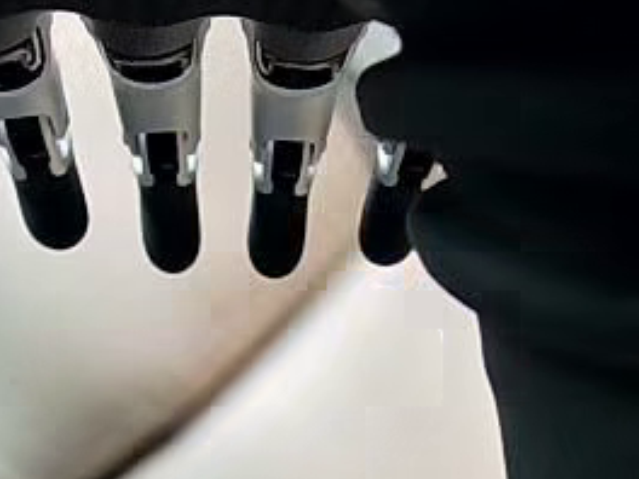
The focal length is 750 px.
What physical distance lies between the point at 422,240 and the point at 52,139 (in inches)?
4.17

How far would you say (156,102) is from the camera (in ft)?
0.505

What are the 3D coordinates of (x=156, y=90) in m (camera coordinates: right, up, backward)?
(-0.031, 0.028, -0.151)

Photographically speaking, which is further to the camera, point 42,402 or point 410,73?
point 42,402

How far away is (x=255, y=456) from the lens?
39.1 centimetres

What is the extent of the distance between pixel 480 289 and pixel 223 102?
37.1 cm

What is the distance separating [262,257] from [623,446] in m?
0.151

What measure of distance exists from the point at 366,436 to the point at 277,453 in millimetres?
48

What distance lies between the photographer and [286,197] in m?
0.187

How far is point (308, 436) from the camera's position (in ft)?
1.275

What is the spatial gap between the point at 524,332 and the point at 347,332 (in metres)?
0.358

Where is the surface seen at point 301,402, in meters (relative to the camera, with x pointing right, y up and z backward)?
(-0.009, -0.085, -0.395)

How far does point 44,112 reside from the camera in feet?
0.481

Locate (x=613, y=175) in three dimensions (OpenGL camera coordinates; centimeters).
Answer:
(1.9, 0.4, -5.6)

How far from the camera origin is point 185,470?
1.355 feet

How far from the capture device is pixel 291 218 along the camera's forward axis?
0.196 metres

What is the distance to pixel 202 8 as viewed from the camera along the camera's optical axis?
8.8 cm

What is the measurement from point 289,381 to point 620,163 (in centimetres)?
35.5

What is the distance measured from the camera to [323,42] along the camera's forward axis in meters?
0.128
